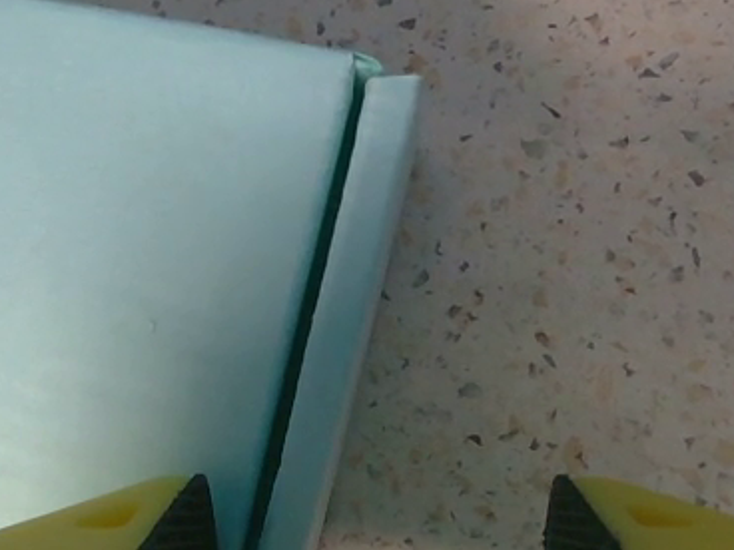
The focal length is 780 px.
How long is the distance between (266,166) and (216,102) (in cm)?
1.2

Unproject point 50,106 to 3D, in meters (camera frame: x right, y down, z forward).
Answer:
(-0.045, -0.024, 0.109)

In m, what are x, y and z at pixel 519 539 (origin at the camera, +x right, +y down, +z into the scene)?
(0.025, 0.043, 0.131)

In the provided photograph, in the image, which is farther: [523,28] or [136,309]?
[523,28]

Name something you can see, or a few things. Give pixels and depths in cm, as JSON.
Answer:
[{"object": "box", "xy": [6, 240], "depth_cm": 10.7}]

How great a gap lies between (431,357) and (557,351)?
2.1 cm

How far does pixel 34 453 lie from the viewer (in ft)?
0.338

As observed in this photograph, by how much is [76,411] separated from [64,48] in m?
0.051

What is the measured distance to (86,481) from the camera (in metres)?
0.102

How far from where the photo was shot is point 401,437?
135 millimetres

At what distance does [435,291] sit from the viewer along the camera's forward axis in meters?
0.136

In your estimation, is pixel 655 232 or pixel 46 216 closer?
pixel 46 216

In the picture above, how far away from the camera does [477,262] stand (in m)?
0.135

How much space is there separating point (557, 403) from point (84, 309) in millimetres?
76

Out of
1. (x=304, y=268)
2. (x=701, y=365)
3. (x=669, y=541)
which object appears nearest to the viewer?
(x=669, y=541)

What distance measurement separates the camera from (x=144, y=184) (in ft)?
0.344

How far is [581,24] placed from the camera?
136 millimetres

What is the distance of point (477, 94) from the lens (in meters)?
0.137
